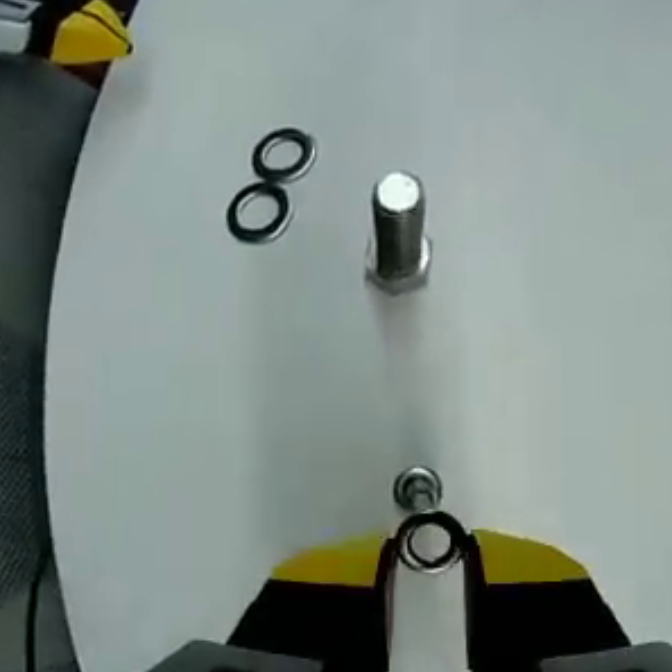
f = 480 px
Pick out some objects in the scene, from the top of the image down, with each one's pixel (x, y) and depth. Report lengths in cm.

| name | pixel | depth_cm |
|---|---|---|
| silver metal bolt | [399, 247] | 18.8 |
| silver metal bolt | [417, 487] | 19.9 |

